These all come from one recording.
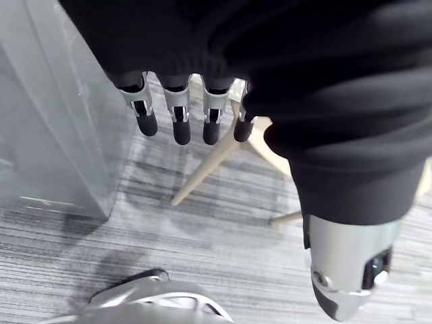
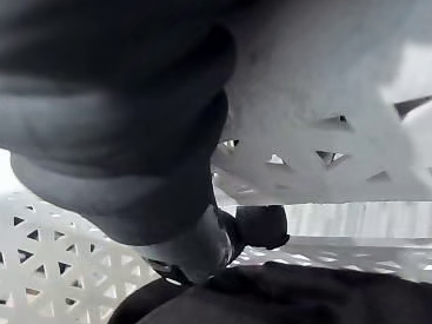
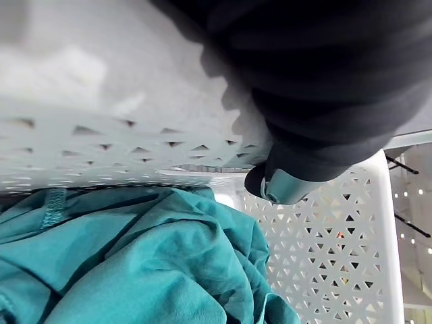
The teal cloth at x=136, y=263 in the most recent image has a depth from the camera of 11 centimeters.
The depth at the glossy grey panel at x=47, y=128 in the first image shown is 18 centimeters.
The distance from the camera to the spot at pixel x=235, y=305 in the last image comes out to 14 centimeters.
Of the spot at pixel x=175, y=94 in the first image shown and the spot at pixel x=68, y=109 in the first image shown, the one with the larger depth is the spot at pixel x=68, y=109 in the first image shown.
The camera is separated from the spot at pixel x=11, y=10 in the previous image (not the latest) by 4 centimeters.
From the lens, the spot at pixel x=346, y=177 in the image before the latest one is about 8 centimeters away.
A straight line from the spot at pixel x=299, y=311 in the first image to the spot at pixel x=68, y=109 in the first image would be 78 centimeters long.
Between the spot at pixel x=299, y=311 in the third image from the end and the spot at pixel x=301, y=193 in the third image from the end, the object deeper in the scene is the spot at pixel x=299, y=311 in the third image from the end.
